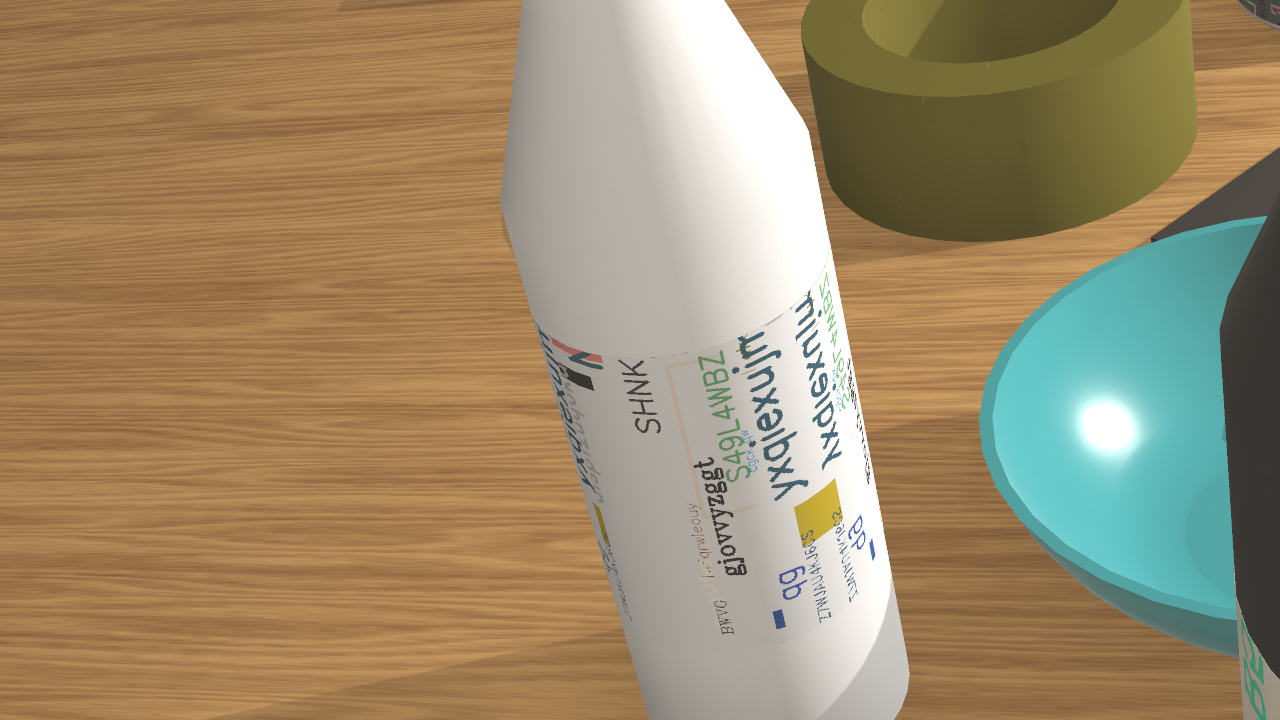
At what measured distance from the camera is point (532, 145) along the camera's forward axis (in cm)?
38.2

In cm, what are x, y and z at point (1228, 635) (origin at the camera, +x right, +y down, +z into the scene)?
(11.5, 5.4, 41.3)

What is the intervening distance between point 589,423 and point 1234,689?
6.02 inches

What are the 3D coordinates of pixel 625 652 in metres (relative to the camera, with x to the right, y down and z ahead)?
(-0.003, 0.069, 0.498)

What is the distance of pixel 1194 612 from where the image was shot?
16.17 inches

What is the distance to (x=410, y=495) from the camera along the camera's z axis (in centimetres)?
56.5

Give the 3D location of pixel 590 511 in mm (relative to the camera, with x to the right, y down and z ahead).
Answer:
(-10, 31, 437)

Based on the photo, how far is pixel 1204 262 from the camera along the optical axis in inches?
20.22

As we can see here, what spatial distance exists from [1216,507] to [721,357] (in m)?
0.158

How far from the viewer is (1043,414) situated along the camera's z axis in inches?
19.39

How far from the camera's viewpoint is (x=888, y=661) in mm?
455

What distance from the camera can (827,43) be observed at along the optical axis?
24.42 inches

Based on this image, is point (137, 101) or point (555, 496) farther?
point (137, 101)

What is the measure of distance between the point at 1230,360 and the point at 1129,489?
0.264m

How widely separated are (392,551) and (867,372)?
0.135m

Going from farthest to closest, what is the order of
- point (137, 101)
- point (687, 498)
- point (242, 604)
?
point (137, 101)
point (242, 604)
point (687, 498)

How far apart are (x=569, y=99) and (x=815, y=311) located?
65mm

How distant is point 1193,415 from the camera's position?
510 millimetres

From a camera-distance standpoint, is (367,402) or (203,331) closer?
(367,402)

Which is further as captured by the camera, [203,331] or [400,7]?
[400,7]

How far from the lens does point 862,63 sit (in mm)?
606

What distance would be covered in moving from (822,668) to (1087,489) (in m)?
0.089

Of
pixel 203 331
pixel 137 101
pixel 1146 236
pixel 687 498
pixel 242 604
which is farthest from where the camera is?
pixel 137 101
